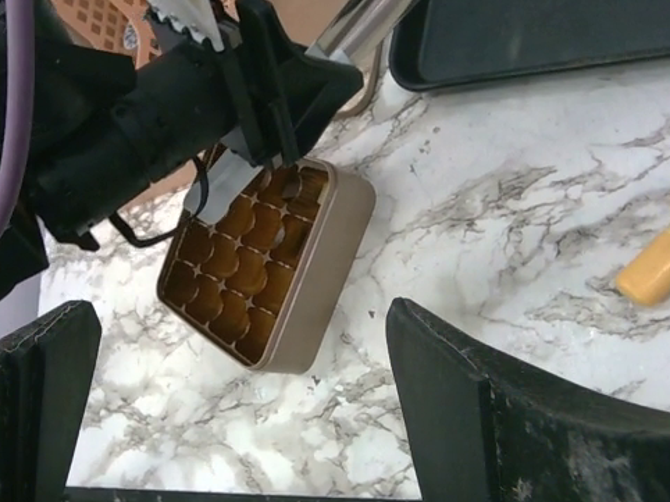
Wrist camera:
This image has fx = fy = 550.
Looking at the gripper, is the yellow tube off to its left or its right?
Answer: Measured against the claw, the yellow tube lies right.
Check whether the black tray @ 517,13 lies right of the TCP. Yes or no?
Answer: yes
Ignoring left-right and up-down, how far ahead of the fingers along the tool axis is the yellow tube?
Answer: The remaining forward travel before the fingers are even with the yellow tube is 10.0 cm.
